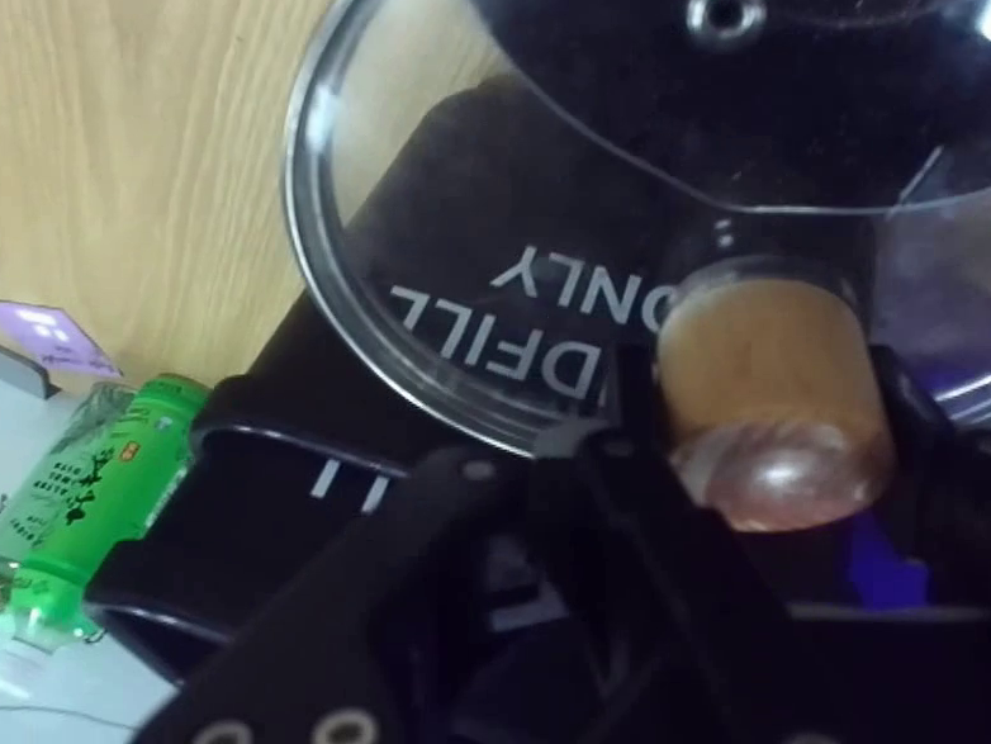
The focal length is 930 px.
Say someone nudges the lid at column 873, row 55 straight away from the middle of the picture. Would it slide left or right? right
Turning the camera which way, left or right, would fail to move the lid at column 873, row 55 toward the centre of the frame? left
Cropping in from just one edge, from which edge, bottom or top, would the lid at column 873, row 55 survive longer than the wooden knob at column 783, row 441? bottom
